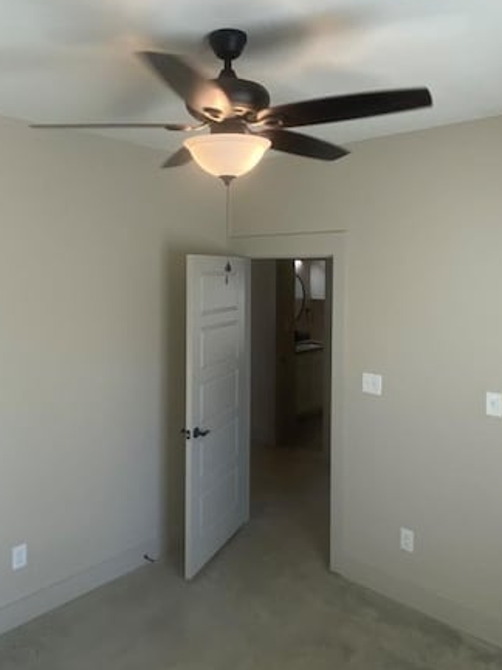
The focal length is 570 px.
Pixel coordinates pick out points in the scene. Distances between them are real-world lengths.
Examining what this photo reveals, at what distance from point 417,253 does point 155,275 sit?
1.65 m

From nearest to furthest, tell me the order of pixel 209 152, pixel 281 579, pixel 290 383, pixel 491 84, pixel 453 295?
pixel 209 152, pixel 491 84, pixel 453 295, pixel 281 579, pixel 290 383

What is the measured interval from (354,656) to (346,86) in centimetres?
278

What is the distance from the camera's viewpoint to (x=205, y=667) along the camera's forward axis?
291cm

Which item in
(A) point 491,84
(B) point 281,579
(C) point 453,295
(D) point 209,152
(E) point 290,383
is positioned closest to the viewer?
(D) point 209,152

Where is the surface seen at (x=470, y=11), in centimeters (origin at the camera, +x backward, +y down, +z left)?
(-171, -101, -68)

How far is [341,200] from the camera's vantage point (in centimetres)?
353

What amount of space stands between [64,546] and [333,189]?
2700 millimetres

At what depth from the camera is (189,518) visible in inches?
142

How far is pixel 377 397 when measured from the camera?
3.52 m

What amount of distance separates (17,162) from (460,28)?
2204mm

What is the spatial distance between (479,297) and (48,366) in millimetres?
2391

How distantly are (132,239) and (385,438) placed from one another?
1.98m

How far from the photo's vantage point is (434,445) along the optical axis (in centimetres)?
331

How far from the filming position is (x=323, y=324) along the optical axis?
7.61m

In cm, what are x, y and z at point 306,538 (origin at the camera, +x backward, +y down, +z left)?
(-428, 147, -39)

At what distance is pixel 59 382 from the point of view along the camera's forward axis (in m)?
3.24

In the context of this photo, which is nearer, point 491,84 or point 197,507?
point 491,84

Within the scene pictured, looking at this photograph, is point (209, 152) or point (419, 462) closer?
point (209, 152)

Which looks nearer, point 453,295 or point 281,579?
point 453,295

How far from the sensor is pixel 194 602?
11.3ft

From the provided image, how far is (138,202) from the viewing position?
11.6ft

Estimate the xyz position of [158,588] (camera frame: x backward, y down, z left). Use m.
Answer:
(-3.57, 1.53, 0.57)
